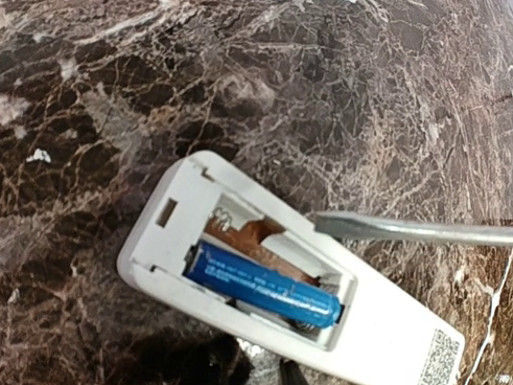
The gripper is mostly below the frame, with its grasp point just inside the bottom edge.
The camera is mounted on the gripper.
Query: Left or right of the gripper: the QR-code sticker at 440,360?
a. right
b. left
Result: a
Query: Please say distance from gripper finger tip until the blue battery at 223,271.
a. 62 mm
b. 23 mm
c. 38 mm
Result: c
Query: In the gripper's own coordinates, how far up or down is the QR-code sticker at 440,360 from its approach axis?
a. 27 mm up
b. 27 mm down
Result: b
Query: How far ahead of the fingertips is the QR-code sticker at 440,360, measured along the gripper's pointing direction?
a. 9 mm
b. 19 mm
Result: b
